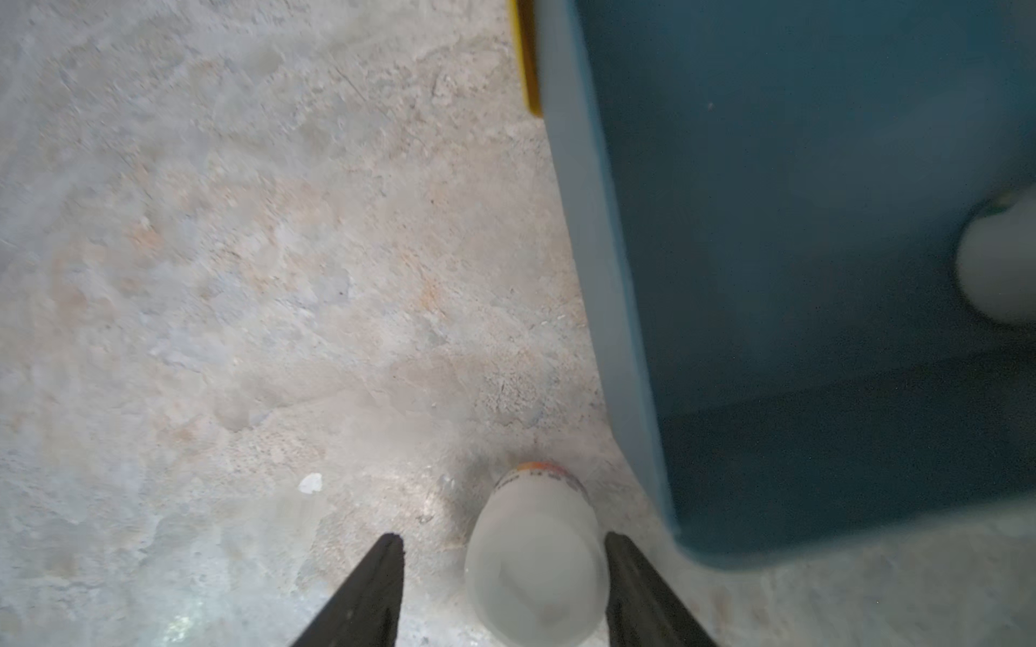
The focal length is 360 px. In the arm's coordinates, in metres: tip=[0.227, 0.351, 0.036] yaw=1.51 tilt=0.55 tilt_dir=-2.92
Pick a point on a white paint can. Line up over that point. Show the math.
White paint can: pixel (538, 565)
Spot straight below the gripper: (507, 544)
Offset right in the image ≈ 0.009 m
Offset up in the image ≈ 0.002 m
Image right, in the arm's axes = (cos(yaw), sin(yaw)) = (cos(1.51), sin(1.51)) = (0.061, 0.998)
Image up, in the arm's axes = (-sin(yaw), cos(yaw)) = (-0.998, 0.061)
Move = offset right × image right + offset up × image up = 0.009 × (0.061, 0.998) + 0.002 × (-0.998, 0.061) = (-0.001, 0.009) m
Goal = tip + move = (0.227, 0.351) + (-0.001, 0.009) = (0.226, 0.360) m
Length of the move = √((-0.001)² + 0.009²) = 0.009 m
Lined up before the move (within 0.02 m)? 0.009 < 0.02, so yes
